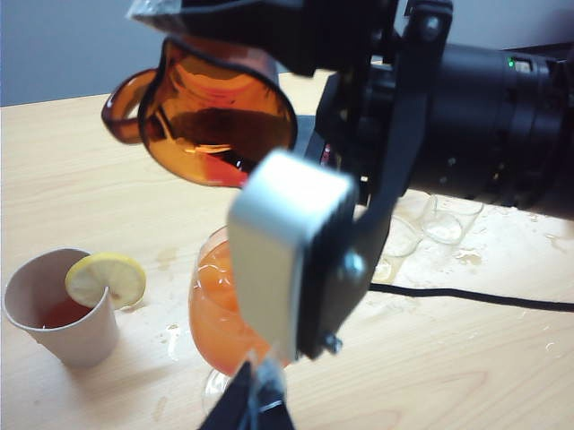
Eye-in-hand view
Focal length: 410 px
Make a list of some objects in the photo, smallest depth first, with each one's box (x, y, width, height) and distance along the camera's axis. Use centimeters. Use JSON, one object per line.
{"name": "lemon slice", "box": [65, 252, 80, 57], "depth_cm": 31.5}
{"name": "paper cup", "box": [3, 249, 115, 118], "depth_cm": 34.3}
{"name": "clear glass cup", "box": [420, 195, 64, 50], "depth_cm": 53.9}

